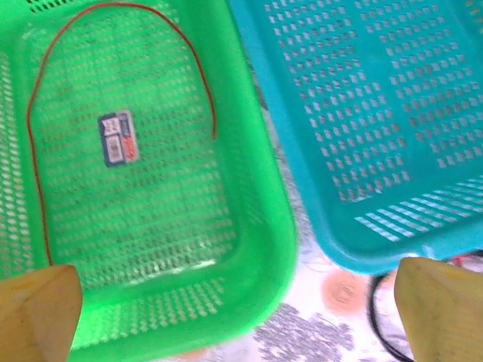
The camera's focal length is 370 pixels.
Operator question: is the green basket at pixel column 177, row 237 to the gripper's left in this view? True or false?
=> True.
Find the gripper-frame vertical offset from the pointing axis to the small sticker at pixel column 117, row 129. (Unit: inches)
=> 2.9 down
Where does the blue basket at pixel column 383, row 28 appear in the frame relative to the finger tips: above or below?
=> Above.
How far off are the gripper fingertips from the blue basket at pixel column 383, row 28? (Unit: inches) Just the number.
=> 14.1
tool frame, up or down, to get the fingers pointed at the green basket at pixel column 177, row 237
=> down
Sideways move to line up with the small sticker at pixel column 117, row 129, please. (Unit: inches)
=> 4.6 left
